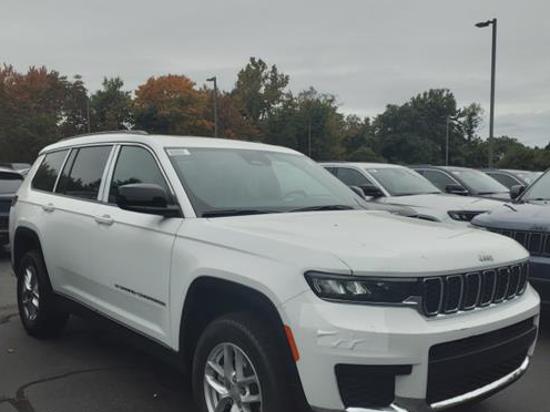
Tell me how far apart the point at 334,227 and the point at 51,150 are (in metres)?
3.55

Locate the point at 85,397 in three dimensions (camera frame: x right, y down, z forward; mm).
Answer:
(-1301, 1319, 3985)

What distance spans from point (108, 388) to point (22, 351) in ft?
4.09

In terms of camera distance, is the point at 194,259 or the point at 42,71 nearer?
the point at 194,259

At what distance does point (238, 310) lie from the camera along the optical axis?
305cm

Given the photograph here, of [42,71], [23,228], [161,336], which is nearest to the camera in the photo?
[161,336]

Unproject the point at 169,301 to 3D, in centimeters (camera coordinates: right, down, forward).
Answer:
(-63, 57, 341)

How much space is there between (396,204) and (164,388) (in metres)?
5.68

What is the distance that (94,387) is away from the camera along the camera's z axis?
4.17 m

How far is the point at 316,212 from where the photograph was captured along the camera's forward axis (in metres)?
3.71

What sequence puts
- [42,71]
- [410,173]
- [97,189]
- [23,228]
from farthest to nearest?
[42,71] > [410,173] > [23,228] > [97,189]

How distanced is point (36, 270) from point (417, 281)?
381cm

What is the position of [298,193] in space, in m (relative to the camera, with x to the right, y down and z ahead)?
(0.17, -0.09, 4.05)

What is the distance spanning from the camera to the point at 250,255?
9.58 feet

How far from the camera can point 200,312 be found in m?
3.30

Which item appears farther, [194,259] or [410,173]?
[410,173]

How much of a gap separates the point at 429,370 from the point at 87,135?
3.75 metres

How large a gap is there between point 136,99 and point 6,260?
54.4m

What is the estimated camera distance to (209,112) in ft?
206

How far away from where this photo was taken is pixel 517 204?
6457mm

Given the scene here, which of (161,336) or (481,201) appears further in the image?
(481,201)

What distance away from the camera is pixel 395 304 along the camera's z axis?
8.52ft

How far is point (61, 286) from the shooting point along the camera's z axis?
15.8 feet
